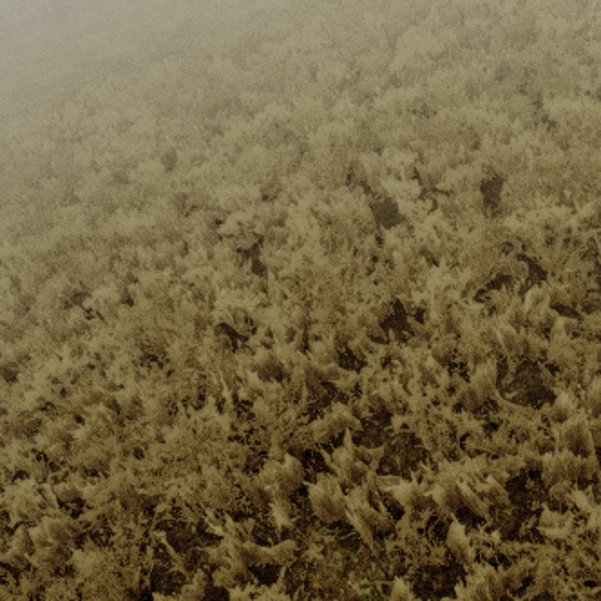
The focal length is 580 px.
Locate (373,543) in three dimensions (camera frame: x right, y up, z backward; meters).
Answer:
(0.44, -1.52, -3.88)

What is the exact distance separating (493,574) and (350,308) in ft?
7.68

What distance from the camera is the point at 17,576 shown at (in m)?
4.47

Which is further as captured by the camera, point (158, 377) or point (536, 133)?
point (536, 133)

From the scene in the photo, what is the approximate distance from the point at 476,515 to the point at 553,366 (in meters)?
1.28

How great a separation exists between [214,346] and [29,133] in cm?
984

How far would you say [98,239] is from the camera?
753 centimetres

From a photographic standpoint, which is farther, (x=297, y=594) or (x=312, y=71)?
(x=312, y=71)

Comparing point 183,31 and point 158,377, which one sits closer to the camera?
point 158,377

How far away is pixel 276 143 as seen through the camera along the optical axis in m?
8.17

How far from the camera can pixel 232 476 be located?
426 cm

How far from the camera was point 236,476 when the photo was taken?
4.11 metres

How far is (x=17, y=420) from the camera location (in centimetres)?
551

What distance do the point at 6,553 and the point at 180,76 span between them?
32.0 ft

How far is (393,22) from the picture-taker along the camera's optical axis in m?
9.30

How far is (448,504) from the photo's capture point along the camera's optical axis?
12.4 feet

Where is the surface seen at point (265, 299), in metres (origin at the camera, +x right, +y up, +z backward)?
(-0.36, 0.03, -5.56)

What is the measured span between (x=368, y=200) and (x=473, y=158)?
121cm

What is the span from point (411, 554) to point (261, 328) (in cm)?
210

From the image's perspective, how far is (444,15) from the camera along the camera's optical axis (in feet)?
31.3

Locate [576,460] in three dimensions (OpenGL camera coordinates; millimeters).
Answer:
(1615, -925, -3676)

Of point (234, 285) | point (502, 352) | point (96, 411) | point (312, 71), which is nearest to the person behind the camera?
point (502, 352)

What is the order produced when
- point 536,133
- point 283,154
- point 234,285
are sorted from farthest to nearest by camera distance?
point 283,154, point 536,133, point 234,285
